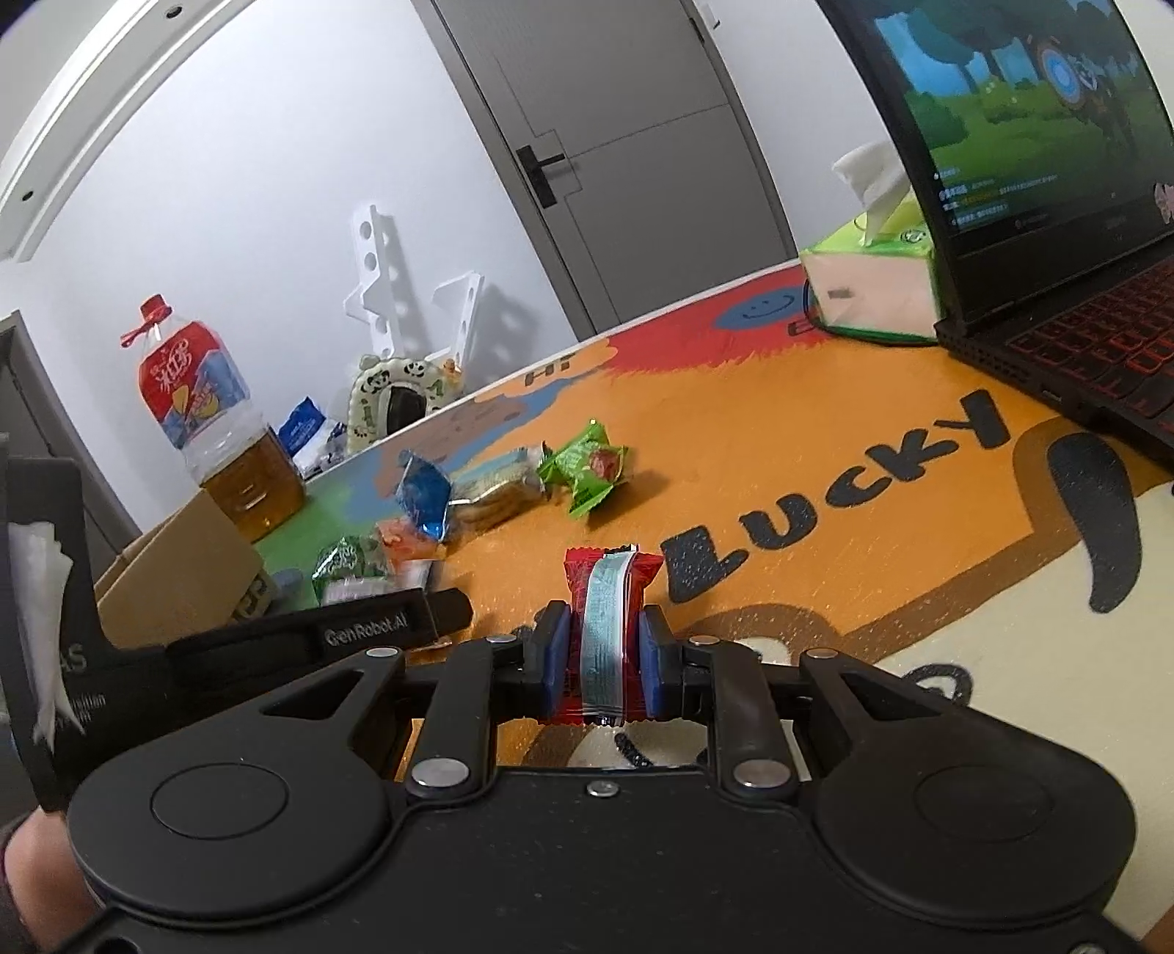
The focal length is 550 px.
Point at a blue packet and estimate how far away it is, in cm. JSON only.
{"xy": [425, 492], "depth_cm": 30.9}
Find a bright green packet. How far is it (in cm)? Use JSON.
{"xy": [588, 465], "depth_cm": 27.0}
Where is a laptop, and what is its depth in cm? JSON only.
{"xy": [1009, 160], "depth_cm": 19.2}
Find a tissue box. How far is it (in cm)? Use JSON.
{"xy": [878, 289], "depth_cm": 27.6}
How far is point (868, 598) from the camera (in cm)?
16.1
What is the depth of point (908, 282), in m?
0.254
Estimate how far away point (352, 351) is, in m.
1.880
